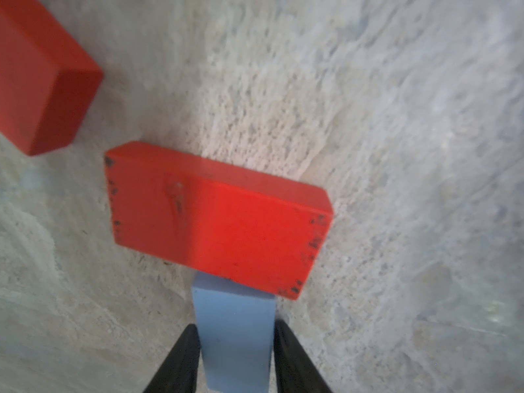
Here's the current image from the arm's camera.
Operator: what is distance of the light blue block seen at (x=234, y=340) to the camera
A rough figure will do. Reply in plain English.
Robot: Its depth is about 8 cm.
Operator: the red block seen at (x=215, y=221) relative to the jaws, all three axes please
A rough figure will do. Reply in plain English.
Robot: 1 cm to the left, 6 cm up and 1 cm back from the fingertips.
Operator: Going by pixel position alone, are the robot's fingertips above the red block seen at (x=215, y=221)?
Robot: No.
